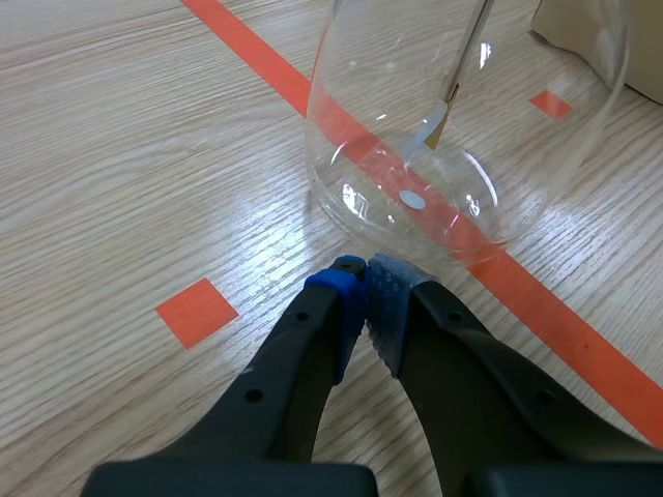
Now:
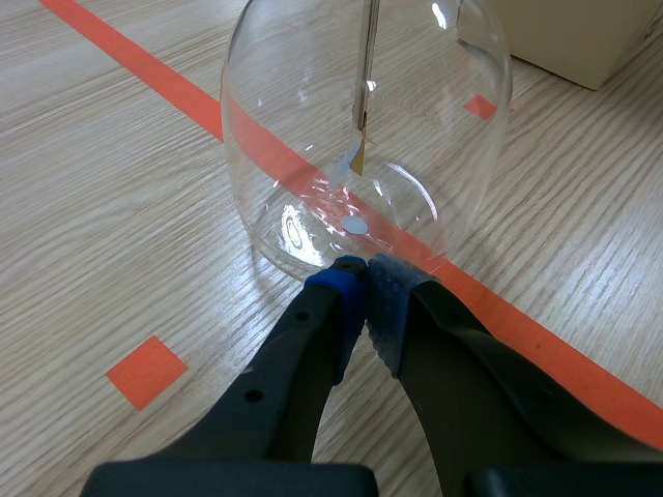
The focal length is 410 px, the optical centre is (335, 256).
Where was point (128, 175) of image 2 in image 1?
[187, 115]
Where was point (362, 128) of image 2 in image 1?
[449, 101]
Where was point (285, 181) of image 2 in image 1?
[347, 146]
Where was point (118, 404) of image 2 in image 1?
[167, 339]
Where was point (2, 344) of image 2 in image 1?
[53, 263]
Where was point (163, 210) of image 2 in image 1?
[220, 156]
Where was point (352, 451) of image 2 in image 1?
[398, 420]
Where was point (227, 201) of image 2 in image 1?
[287, 156]
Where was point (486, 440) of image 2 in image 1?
on the gripper
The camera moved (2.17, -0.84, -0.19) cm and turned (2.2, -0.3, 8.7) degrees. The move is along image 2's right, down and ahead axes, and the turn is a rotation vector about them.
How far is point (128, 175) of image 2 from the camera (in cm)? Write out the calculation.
Same point in image 1: (187, 115)
Lens distortion: small
With the camera's turn undone = (187, 115) rotated by (-2.2, 0.3, -8.7) degrees = (173, 156)
Disparity in x = 173 - 128 = 45 px
Pixels from centre = 173 - 335 = -162 px
Depth = (focal length × move right - pixels from centre × move ahead) / disparity = (410 × 2.17 - (-162) × (-0.19)) / 45 = (889.7 - 30.78) / 45 = 858.92 / 45 = 19.1 cm
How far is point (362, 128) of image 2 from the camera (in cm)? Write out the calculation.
Same point in image 1: (449, 101)
Lens distortion: small
With the camera's turn undone = (449, 101) rotated by (-2.2, 0.3, -8.7) degrees = (426, 103)
Disparity in x = 426 - 362 = 64 px
Pixels from centre = 426 - 335 = 91 px
Depth = (focal length × move right - pixels from centre × move ahead) / disparity = (410 × 2.17 - 91 × (-0.19)) / 64 = (889.7 - (-17.29)) / 64 = 906.99 / 64 = 14.2 cm
